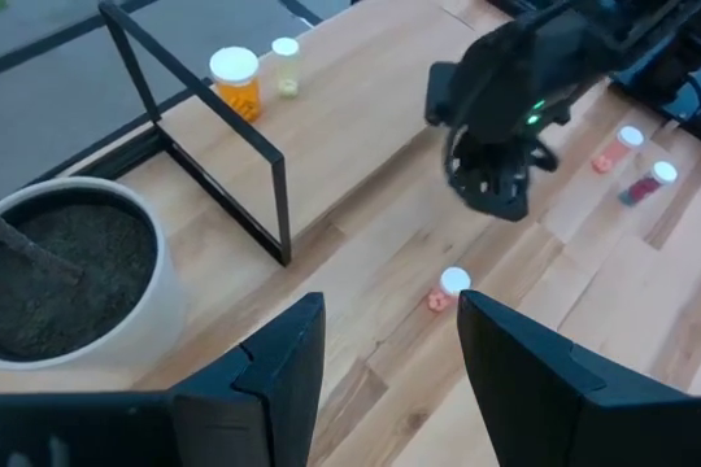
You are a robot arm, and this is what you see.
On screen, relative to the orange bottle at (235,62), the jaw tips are lower.
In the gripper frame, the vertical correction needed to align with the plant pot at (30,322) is 9.0 cm down.
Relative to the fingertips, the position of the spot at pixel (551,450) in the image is lower.
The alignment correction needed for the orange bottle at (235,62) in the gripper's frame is 12.4 cm to the left and 7.6 cm up.
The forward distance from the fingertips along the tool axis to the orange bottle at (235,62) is 33.7 cm.
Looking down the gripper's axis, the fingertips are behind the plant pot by 13.9 cm.
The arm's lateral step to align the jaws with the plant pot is 22.2 cm to the left.
